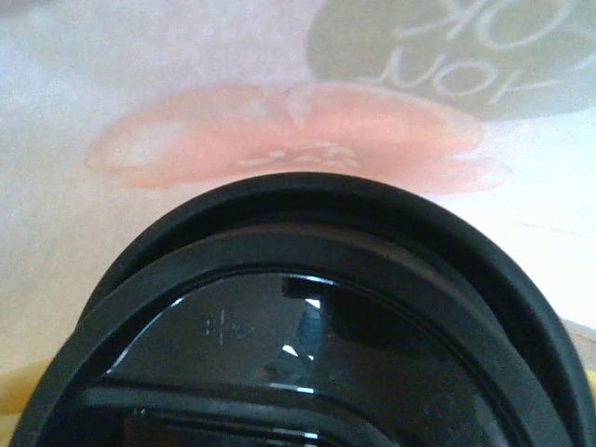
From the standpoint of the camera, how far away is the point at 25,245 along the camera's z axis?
0.27 metres

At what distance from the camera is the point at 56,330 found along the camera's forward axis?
233mm

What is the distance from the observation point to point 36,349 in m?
0.23

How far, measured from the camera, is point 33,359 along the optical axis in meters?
0.22

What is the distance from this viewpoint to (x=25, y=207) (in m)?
0.28

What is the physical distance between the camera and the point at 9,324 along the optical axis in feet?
0.78

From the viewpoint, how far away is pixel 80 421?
0.06 metres

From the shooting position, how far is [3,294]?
0.819ft

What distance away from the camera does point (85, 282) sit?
0.826 feet
